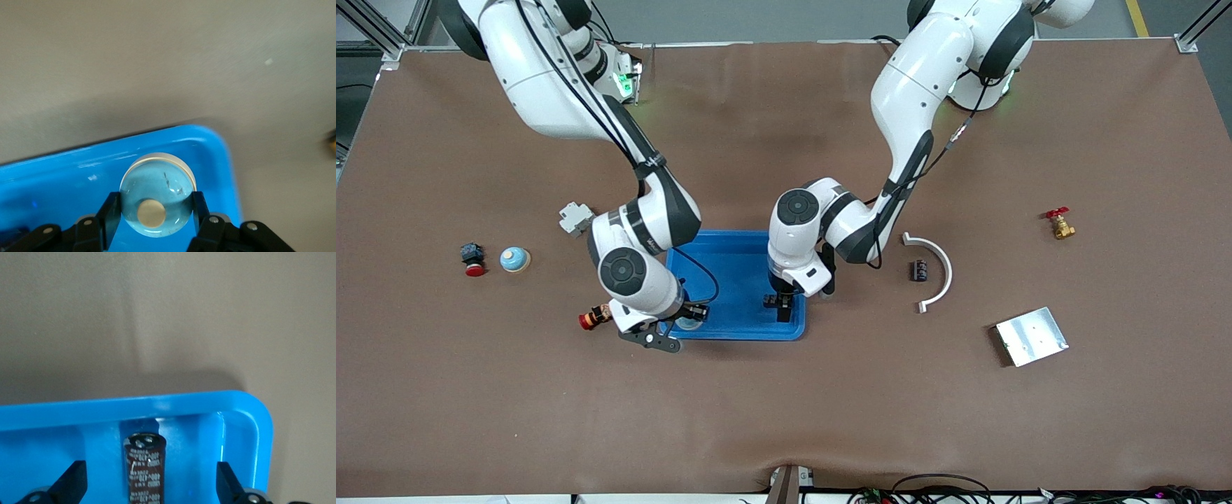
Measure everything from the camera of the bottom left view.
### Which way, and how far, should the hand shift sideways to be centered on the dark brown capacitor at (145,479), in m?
0.003 m to the left.

